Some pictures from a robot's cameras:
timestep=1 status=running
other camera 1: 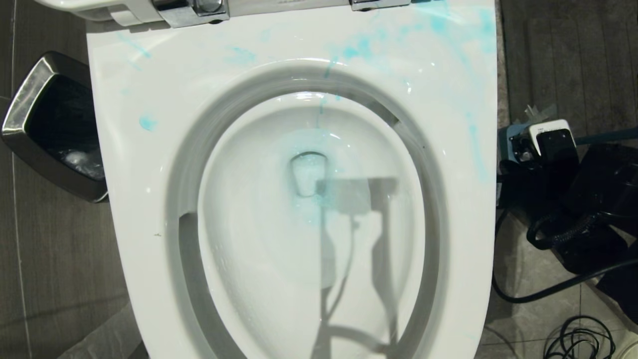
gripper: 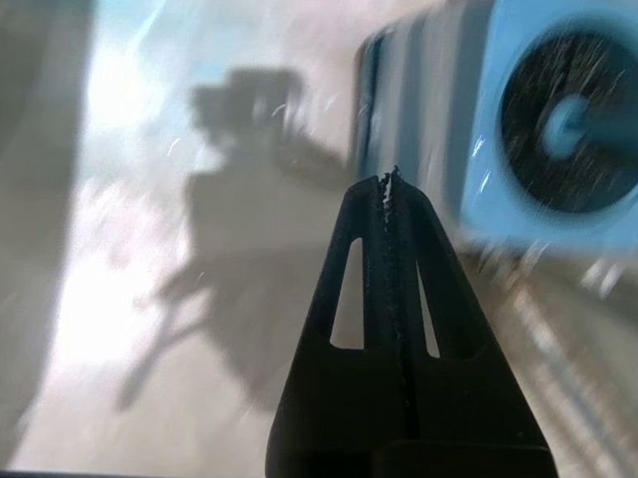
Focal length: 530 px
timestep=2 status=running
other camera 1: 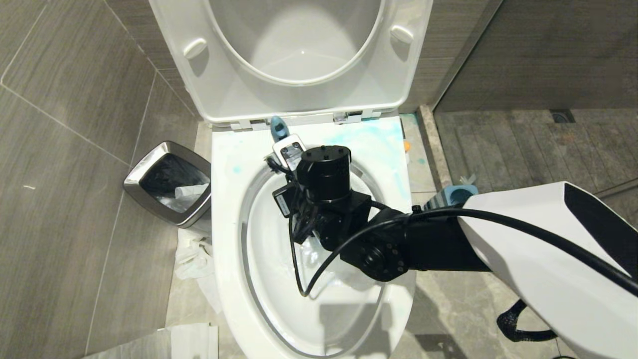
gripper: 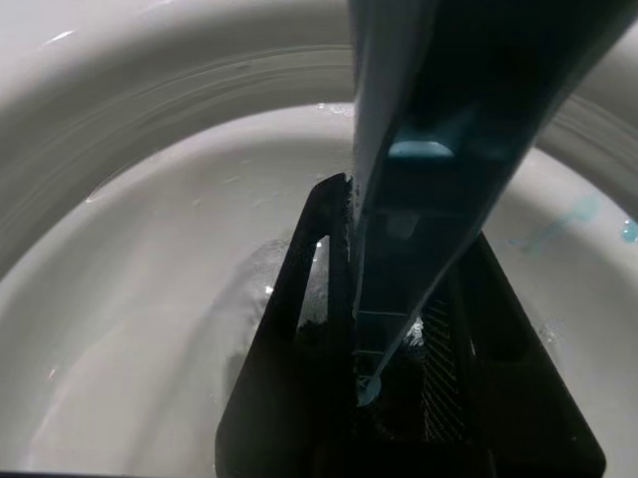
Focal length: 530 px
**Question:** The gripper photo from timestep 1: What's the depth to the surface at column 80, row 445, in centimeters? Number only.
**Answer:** 33.0

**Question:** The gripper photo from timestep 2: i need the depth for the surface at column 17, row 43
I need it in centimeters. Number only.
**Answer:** 12.6

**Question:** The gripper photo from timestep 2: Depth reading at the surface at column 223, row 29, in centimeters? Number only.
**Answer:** 13.7

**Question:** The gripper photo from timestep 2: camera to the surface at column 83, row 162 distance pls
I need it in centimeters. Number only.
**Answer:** 17.3

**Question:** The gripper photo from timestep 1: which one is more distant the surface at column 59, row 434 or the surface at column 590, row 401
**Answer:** surface at column 590, row 401

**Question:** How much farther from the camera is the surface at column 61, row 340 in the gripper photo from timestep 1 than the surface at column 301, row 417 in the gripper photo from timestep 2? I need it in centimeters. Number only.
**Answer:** 24.0

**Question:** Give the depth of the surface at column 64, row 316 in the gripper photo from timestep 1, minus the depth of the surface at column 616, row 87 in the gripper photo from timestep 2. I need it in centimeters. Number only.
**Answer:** 17.3

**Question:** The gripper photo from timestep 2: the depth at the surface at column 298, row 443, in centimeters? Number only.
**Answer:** 7.0

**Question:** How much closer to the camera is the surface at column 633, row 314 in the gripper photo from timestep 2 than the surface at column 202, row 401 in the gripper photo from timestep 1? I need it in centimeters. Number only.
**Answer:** 15.4

